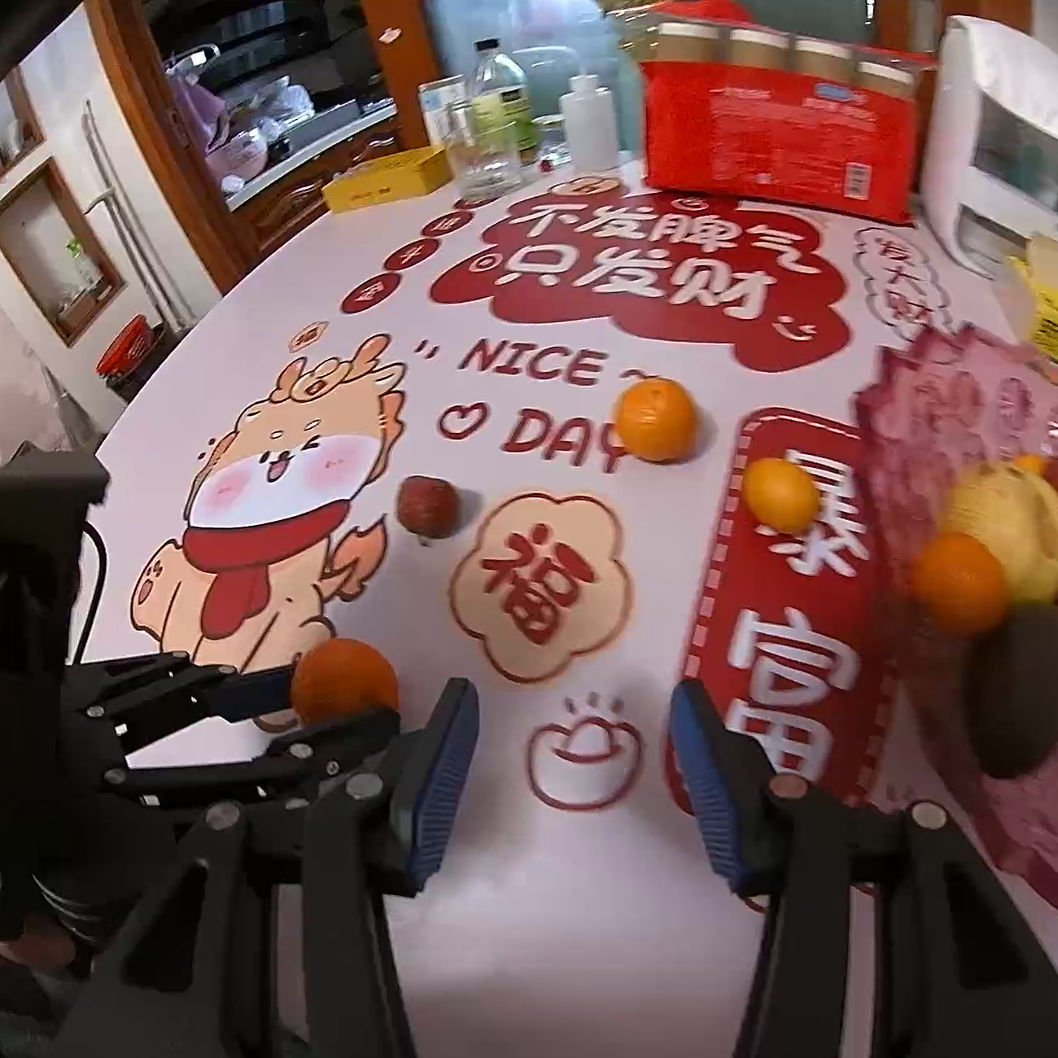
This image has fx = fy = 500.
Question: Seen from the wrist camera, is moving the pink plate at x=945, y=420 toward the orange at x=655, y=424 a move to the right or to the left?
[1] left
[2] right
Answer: 1

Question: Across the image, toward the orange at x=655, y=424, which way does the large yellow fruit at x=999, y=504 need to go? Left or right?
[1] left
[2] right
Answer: 1

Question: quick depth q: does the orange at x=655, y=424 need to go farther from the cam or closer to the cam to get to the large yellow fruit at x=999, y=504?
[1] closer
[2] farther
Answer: 1

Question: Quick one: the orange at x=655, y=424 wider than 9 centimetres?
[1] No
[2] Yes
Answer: 1

